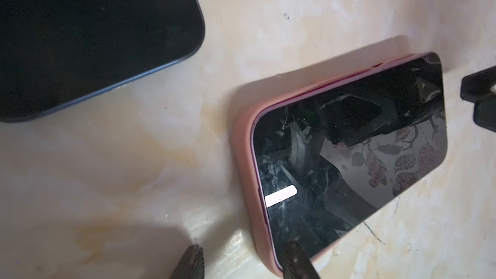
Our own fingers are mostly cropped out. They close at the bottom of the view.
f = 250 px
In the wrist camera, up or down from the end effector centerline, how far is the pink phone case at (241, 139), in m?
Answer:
0.036 meters up
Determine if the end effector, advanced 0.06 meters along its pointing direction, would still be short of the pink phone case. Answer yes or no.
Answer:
no
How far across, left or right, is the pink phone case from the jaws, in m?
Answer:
0.001 meters to the right
